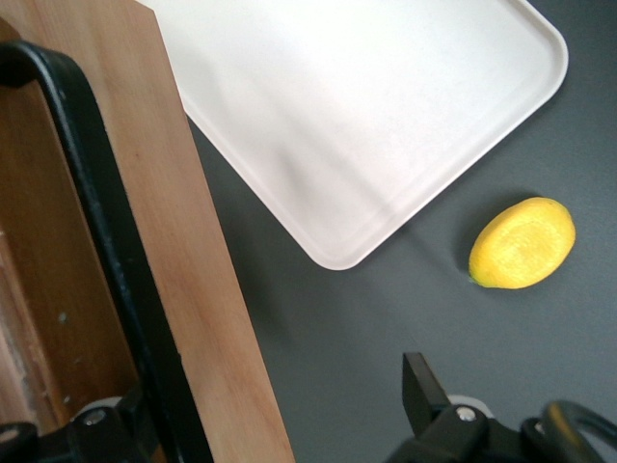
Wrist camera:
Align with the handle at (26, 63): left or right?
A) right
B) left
B
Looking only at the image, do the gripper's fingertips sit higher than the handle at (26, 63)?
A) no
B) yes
A
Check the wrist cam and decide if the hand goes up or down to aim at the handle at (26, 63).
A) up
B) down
A
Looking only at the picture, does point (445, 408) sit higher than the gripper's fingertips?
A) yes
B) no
B
